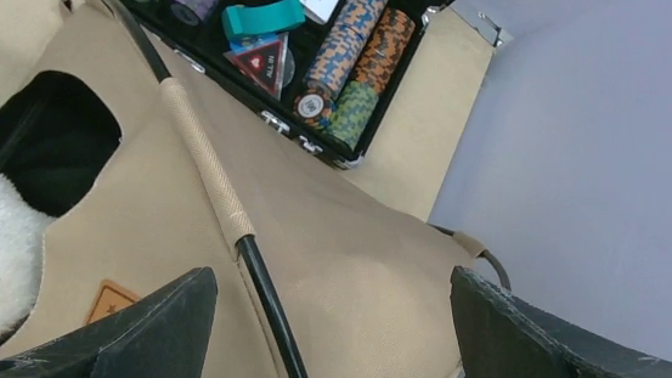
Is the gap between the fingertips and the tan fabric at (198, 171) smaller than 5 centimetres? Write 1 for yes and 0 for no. 0
